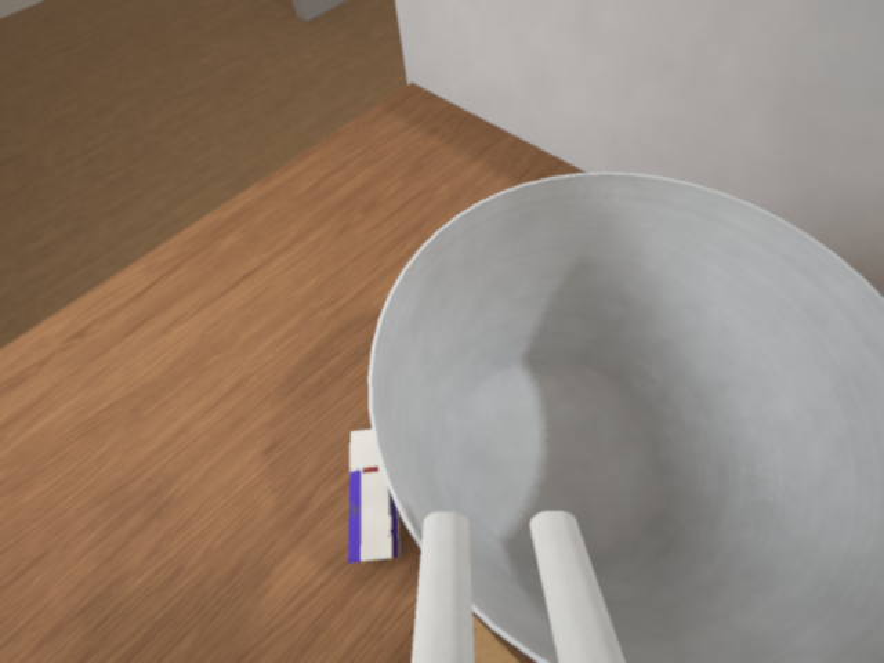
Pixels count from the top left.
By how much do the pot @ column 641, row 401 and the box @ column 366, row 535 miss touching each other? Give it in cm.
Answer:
4.0
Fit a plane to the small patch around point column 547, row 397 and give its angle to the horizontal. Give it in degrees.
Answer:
0
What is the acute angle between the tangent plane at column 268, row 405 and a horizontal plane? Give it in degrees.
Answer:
0
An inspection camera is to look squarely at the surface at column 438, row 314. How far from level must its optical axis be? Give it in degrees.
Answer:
4
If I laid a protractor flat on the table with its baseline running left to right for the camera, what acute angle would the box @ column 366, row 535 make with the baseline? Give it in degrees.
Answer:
85
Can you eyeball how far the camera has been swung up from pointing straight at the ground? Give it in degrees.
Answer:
29
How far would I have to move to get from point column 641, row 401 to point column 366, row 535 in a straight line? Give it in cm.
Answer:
26.2
